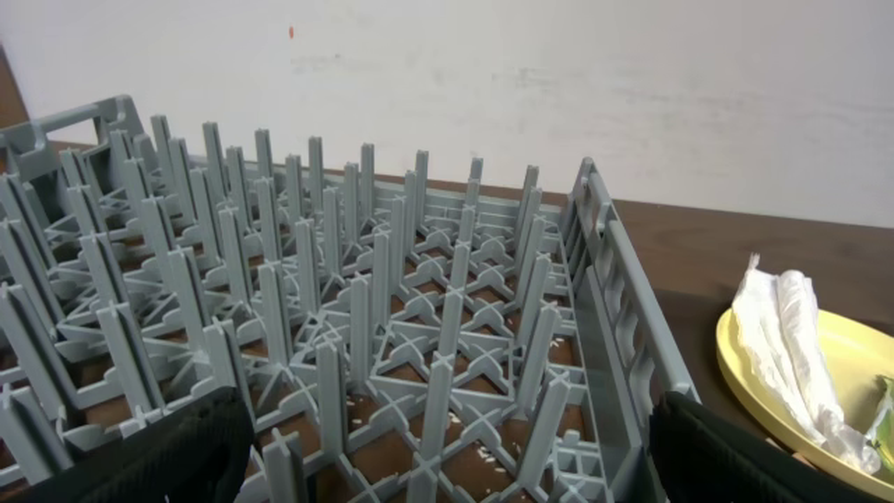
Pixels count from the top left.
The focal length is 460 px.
Q1. In image terms, is the yellow plate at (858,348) left of the end effector? Yes or no?
A1. no

Q2. How far in front of the end effector tip, along its axis, is the yellow plate? Give it in inches. Round it. Tell me briefly.
A2. The yellow plate: 9 inches.

